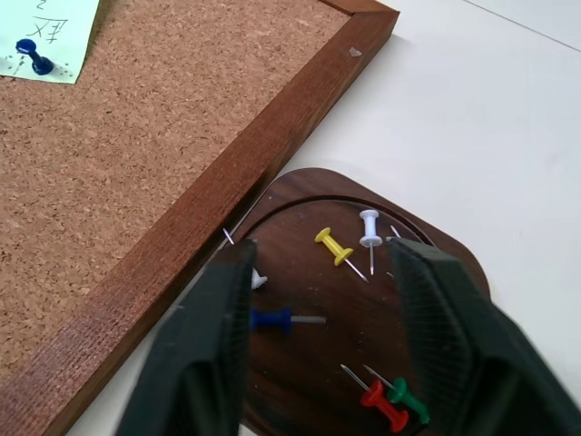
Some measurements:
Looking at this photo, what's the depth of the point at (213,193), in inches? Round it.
5
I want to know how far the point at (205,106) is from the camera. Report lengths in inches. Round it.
6
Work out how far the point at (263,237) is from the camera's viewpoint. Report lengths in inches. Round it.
5
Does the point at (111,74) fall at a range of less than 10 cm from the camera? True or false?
false
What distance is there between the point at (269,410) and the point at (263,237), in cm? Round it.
6
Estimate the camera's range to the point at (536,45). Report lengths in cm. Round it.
22
